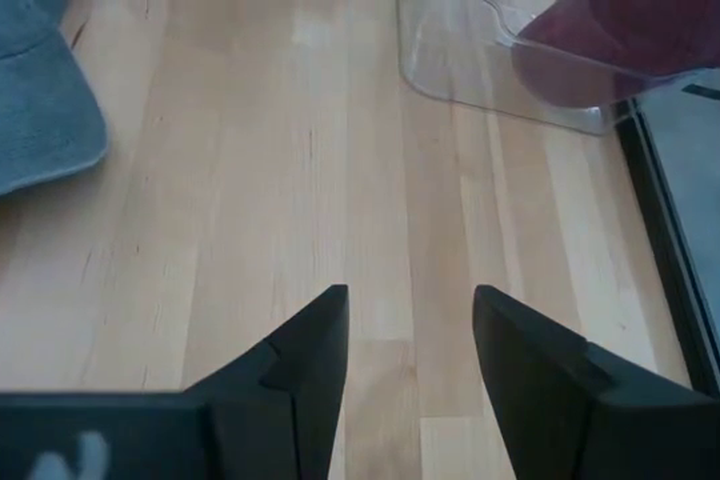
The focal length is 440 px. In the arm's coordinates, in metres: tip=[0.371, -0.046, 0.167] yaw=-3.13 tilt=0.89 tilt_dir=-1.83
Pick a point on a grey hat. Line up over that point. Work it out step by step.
Grey hat: at (26, 126)
Spot straight below the gripper: (300, 401)
Error right in the image ≈ -0.163 m
Error up in the image ≈ 0.121 m
Image right, in the arm's axes = (cos(yaw), sin(yaw)) = (cos(-3.13), sin(-3.13)) = (-1.000, -0.012)
Image up, in the arm's axes = (-sin(yaw), cos(yaw)) = (0.012, -1.000)
Move = error right * image right + error up * image up = -0.163 * (-1.000, -0.012) + 0.121 * (0.012, -1.000) = (0.164, -0.119) m
Goal = tip + move = (0.371, -0.046) + (0.164, -0.119) = (0.535, -0.165) m
Distance to move = sqrt(0.164^2 + (-0.119)^2) = 0.203 m
Lined up before moving (within 0.02 m)? 0.203 >= 0.02, so no
